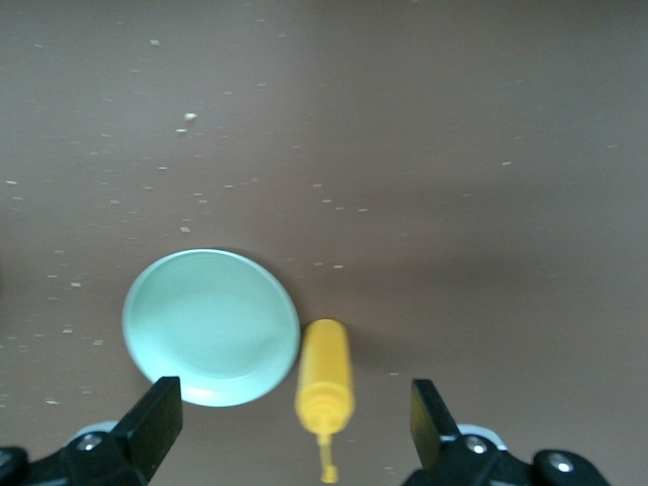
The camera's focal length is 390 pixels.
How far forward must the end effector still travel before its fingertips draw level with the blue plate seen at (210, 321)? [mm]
301 millimeters
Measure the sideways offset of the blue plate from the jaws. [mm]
126 millimeters left
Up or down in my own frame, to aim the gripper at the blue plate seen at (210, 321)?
down
